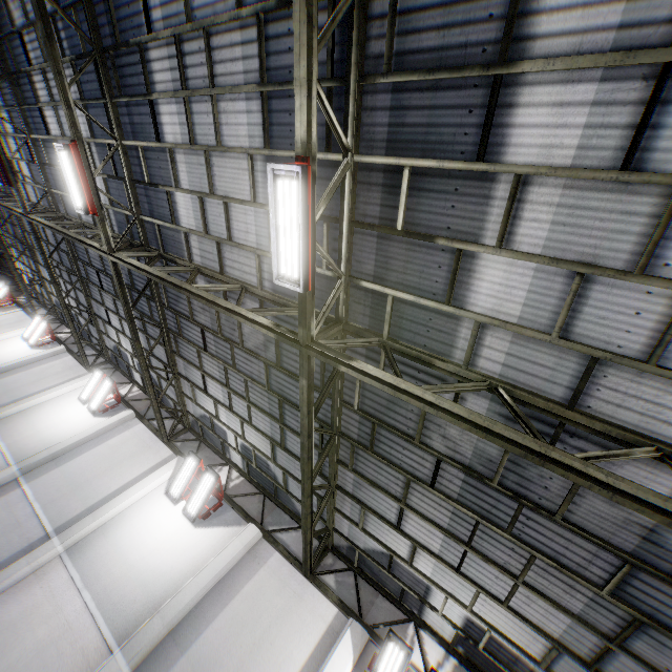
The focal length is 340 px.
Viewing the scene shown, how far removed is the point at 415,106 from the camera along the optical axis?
4.34m

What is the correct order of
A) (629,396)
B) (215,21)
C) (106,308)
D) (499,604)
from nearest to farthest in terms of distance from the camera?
(629,396) < (215,21) < (499,604) < (106,308)

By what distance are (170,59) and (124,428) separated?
13.0 metres

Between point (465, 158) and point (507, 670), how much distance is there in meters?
10.1

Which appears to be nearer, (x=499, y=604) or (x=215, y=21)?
(x=215, y=21)

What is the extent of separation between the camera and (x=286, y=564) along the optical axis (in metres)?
9.70

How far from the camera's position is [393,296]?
5.57 m

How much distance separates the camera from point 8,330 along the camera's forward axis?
2044 centimetres

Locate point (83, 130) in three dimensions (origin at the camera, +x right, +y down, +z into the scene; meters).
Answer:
(-7.73, -6.29, 10.29)

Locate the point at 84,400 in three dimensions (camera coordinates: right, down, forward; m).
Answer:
(-11.19, 2.87, 14.95)

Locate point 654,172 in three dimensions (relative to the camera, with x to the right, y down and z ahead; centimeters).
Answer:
(308, -158, 324)

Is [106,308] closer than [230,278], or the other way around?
[230,278]

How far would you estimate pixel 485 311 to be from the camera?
15.6 ft

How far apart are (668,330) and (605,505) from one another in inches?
107

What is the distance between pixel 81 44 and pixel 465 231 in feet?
35.6

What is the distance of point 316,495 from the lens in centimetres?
955

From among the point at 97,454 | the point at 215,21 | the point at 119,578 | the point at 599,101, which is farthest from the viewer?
the point at 97,454

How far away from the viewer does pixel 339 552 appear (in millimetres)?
10023

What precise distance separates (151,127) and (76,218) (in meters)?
7.93

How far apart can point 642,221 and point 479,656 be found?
380 inches

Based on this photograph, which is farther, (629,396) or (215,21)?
(215,21)

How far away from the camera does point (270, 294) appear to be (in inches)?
295

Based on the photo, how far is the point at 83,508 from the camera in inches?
429
